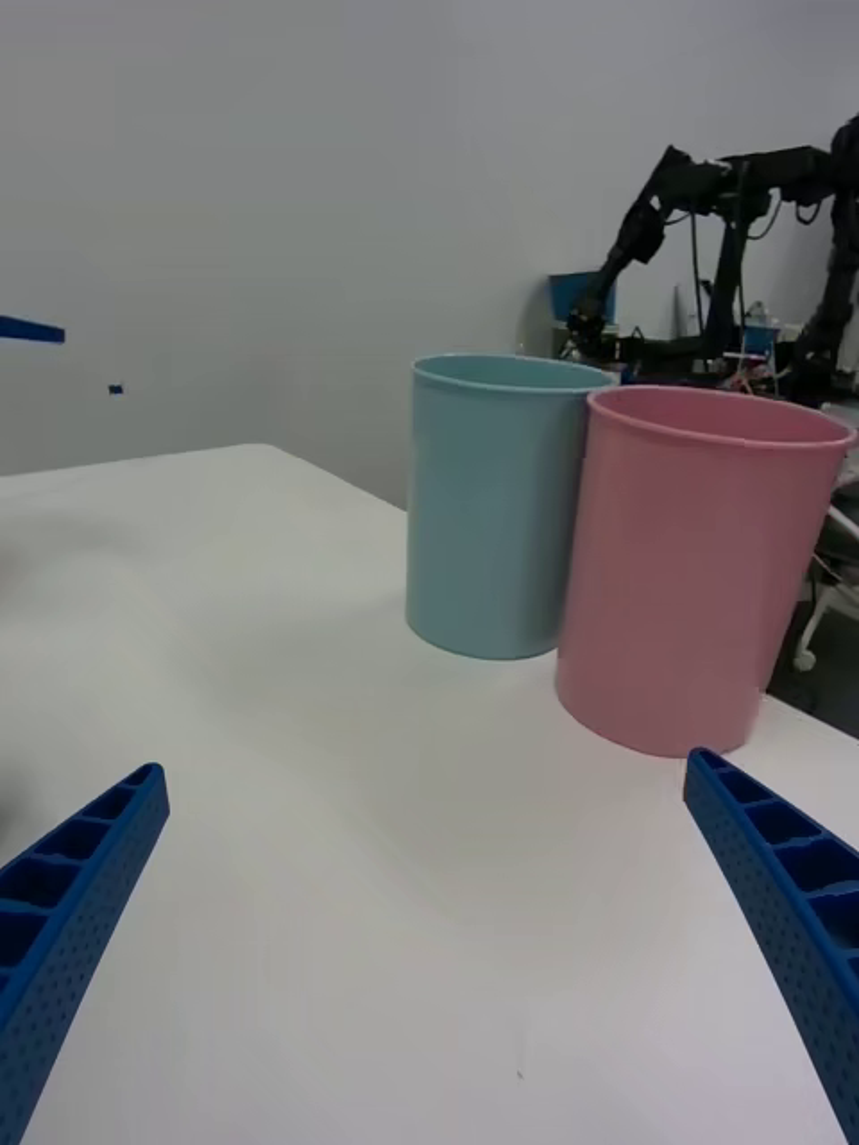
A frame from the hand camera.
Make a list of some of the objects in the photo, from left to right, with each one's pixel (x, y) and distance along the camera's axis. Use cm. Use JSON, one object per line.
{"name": "light blue plastic bin", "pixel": [498, 441], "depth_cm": 49.9}
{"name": "pink plastic bin", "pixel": [700, 516], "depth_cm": 40.4}

